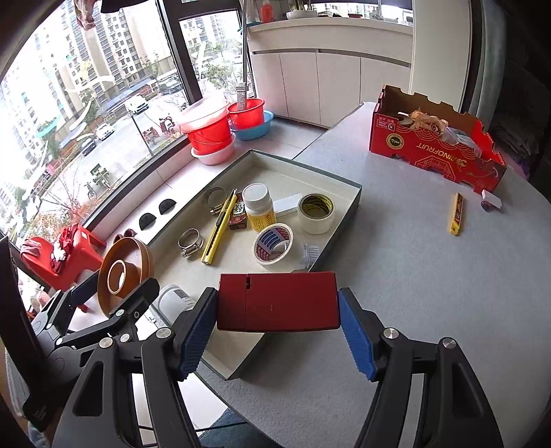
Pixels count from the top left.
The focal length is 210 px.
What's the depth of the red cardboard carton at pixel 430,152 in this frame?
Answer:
29.1 cm
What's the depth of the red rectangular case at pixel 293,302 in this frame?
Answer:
10.9 cm
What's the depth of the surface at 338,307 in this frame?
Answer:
10.7 cm
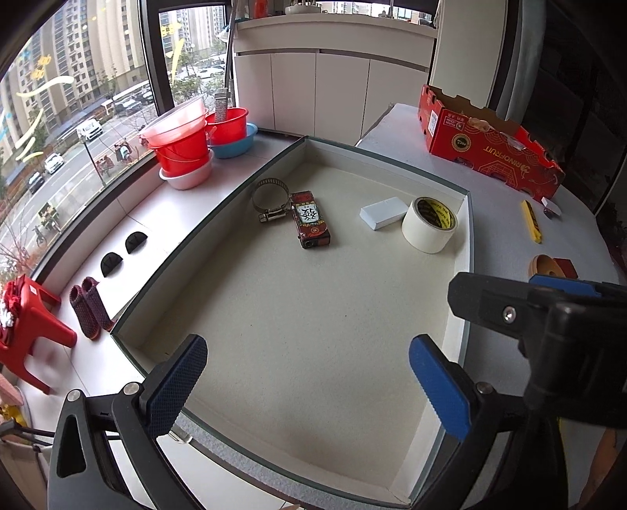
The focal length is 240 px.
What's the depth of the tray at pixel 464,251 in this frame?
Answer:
18.1 cm
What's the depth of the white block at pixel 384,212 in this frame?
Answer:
21.3 cm
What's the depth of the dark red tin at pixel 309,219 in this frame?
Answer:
20.3 cm
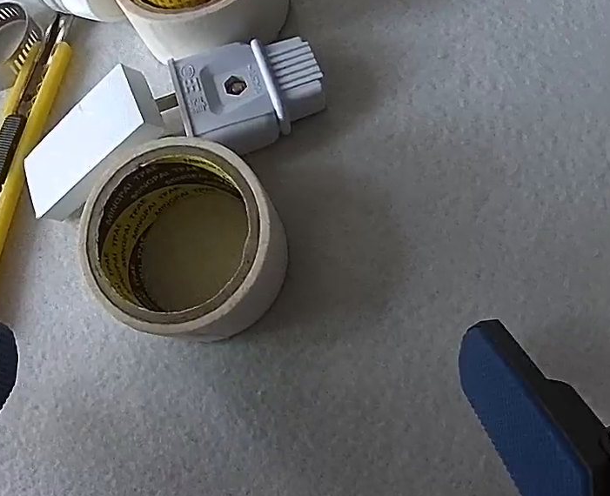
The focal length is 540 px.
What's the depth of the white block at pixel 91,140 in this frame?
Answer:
14.3 cm
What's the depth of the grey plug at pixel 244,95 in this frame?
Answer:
14.5 cm
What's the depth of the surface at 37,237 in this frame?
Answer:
16.1 cm
